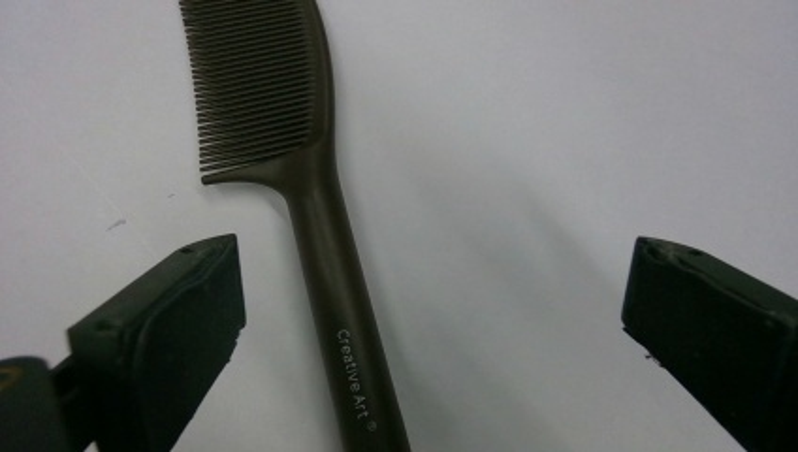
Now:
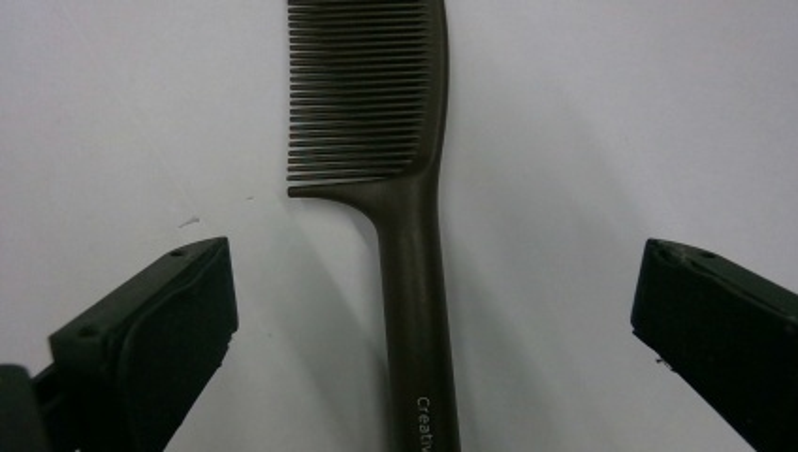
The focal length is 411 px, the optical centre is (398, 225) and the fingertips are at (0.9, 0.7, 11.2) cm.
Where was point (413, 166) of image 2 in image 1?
[309, 140]
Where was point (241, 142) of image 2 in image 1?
[157, 146]
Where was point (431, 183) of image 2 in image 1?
[328, 151]
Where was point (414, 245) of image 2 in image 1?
[316, 202]
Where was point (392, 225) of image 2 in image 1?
[296, 189]
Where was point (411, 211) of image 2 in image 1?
[311, 175]
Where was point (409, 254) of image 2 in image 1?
[314, 211]
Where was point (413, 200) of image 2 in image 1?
[312, 166]
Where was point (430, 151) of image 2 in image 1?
[322, 124]
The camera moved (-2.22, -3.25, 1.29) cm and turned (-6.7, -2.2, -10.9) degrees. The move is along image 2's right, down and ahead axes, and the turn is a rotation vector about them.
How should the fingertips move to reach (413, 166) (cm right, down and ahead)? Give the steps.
In image 1: (309, 140)
Lens distortion: small
With the camera's turn undone = (309, 140) rotated by (6.7, 2.2, 10.9) degrees = (345, 75)
Parallax in y = 75 − 166 = -91 px
Pixels from centre = 75 − 225 = -150 px
Depth = (focal length × move down − pixels from centre × move ahead) ÷ parallax = (411 × (-3.25) − (-150) × 1.29) ÷ (-91) = (-1335.75 − (-193.5)) ÷ (-91) = -1142.25 ÷ (-91) = 12.6 cm
Right of the camera = (x − centre x) × depth ÷ focal length = (413 − 398) × 12.6 ÷ 411 = 0.5 cm
Down from the camera = (y − centre y) × depth ÷ focal length = (166 − 225) × 12.6 ÷ 411 = -1.8 cm
From the fingertips = (right, down, depth) − fingertips = (0.5, -1.8, 12.6) − (0.9, 0.7, 11.2) = (-0.4, -2.5, 1.4) cm
Between the fingers? no
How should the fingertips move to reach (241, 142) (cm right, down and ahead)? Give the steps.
In image 1: (157, 146)
Lens distortion: small
With the camera's turn undone = (157, 146) rotated by (6.7, 2.2, 10.9) degrees = (193, 53)
Parallax in y = 53 − 142 = -89 px
Pixels from centre = 53 − 225 = -172 px
Depth = (focal length × move down − pixels from centre × move ahead) ÷ parallax = (411 × (-3.25) − (-172) × 1.29) ÷ (-89) = (-1335.75 − (-221.88)) ÷ (-89) = -1113.87 ÷ (-89) = 12.5 cm
Right of the camera = (x − centre x) × depth ÷ focal length = (241 − 398) × 12.5 ÷ 411 = -4.8 cm
Down from the camera = (y − centre y) × depth ÷ focal length = (142 − 225) × 12.5 ÷ 411 = -2.5 cm
From the fingertips = (right, down, depth) − fingertips = (-4.8, -2.5, 12.5) − (0.9, 0.7, 11.2) = (-5.7, -3.2, 1.3) cm
Between the fingers? no
